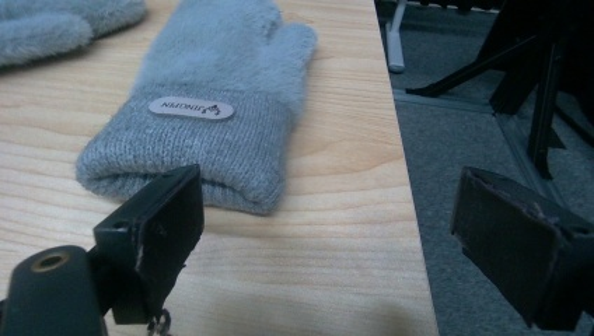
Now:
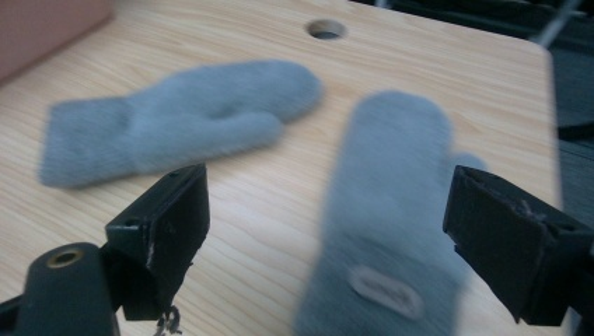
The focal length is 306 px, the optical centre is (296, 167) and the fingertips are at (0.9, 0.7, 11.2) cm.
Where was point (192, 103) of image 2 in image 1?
out of view
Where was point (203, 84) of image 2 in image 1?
out of view
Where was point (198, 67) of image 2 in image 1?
out of view
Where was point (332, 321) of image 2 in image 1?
[119, 139]
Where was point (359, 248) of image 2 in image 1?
[168, 87]
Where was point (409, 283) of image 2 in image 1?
[221, 101]
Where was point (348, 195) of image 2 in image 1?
[161, 59]
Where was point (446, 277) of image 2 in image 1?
[269, 97]
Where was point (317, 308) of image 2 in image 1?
[105, 138]
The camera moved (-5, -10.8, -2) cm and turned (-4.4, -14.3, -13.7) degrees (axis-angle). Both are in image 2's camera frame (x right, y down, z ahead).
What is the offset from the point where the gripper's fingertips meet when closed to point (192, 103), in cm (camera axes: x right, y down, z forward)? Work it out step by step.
Match in image 1: out of view, so can't triangulate
Depth ≈ 24.1 cm
Right of the camera = (x - centre x) * depth / focal length = (192 - 296) * 24.1 / 306 = -8.2 cm
Down from the camera = (y - centre y) * depth / focal length = (103 - 167) * 24.1 / 306 = -5.0 cm
Offset = (right, down, depth) - fingertips = (-8.2, -5.0, 24.1) - (0.9, 0.7, 11.2) = (-9.1, -5.7, 12.9) cm
Is that point where the fingertips would close? no
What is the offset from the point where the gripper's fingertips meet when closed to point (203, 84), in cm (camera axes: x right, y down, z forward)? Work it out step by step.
Match in image 1: out of view, so can't triangulate
Depth ≈ 25.3 cm
Right of the camera = (x - centre x) * depth / focal length = (203 - 296) * 25.3 / 306 = -7.7 cm
Down from the camera = (y - centre y) * depth / focal length = (84 - 167) * 25.3 / 306 = -6.9 cm
Offset = (right, down, depth) - fingertips = (-7.7, -6.9, 25.3) - (0.9, 0.7, 11.2) = (-8.6, -7.6, 14.1) cm
Is that point where the fingertips would close? no
